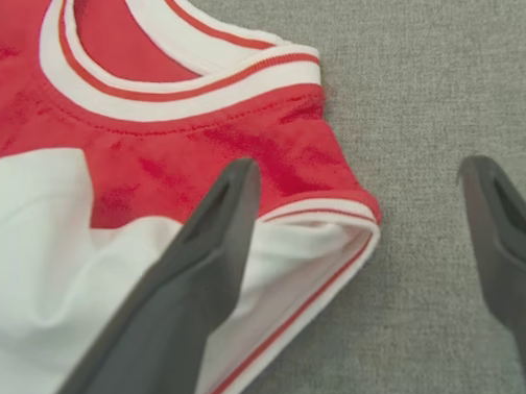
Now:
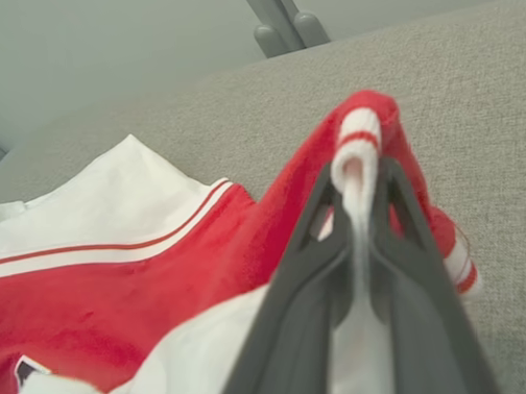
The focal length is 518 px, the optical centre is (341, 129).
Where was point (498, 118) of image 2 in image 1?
out of view
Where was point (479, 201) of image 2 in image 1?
out of view
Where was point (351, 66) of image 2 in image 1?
out of view
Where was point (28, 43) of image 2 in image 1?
out of view
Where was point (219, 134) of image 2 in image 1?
out of view
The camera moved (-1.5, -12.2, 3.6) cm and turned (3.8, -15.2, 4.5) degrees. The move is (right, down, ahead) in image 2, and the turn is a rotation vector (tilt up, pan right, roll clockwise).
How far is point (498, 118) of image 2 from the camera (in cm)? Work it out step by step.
In image 1: out of view, so can't triangulate
Estimated depth ≈ 24.7 cm
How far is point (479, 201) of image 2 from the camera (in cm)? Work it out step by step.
In image 1: out of view, so can't triangulate
Estimated depth ≈ 21.7 cm
